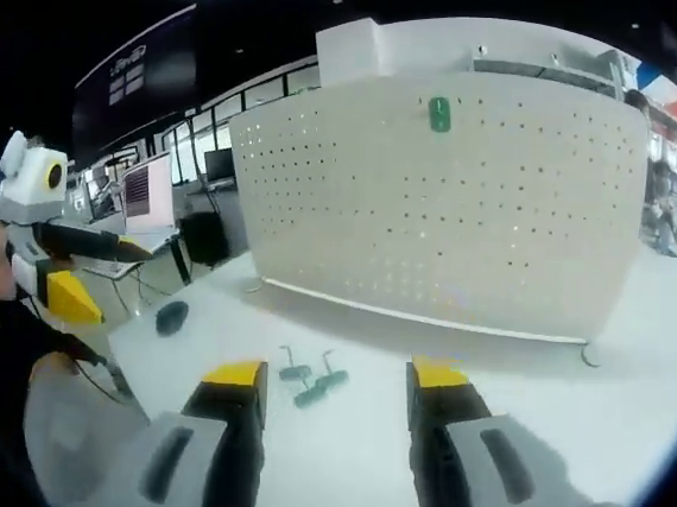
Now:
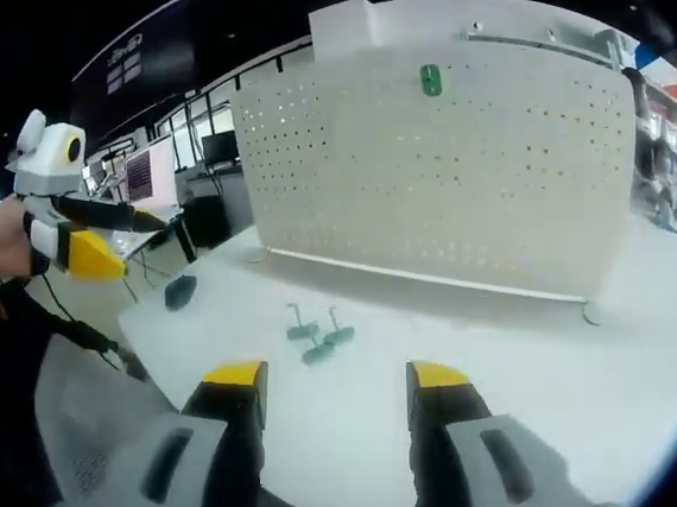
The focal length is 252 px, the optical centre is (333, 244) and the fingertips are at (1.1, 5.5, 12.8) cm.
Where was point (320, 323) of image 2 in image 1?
[312, 366]
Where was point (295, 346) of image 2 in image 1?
[287, 387]
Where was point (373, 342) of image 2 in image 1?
[367, 382]
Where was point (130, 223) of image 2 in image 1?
[113, 254]
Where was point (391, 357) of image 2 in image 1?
[386, 394]
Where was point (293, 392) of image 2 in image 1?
[287, 430]
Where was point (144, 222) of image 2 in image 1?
[128, 253]
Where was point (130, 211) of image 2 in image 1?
[113, 242]
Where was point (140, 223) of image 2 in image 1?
[124, 254]
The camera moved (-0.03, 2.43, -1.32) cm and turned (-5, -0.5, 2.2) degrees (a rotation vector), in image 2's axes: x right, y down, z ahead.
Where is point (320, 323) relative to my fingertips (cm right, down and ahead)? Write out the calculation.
Same point in image 1: (312, 366)
Lens distortion: too large to triangulate
Estimated depth ≈ 35.4 cm
Right of the camera ≈ -1.9 cm
Down from the camera ≈ 11.4 cm
Offset = (right, down, depth) − fingertips = (-1.9, 11.4, 35.4) − (1.1, 5.5, 12.8) = (-3.0, 5.9, 22.6) cm
Between the fingers? no
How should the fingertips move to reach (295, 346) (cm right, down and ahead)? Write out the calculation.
Same point in image 1: (287, 387)
Lens distortion: too large to triangulate
Estimated depth ≈ 31.9 cm
Right of the camera ≈ -5.1 cm
Down from the camera ≈ 13.7 cm
Offset = (right, down, depth) − fingertips = (-5.1, 13.7, 31.9) − (1.1, 5.5, 12.8) = (-6.2, 8.2, 19.1) cm
Between the fingers? no
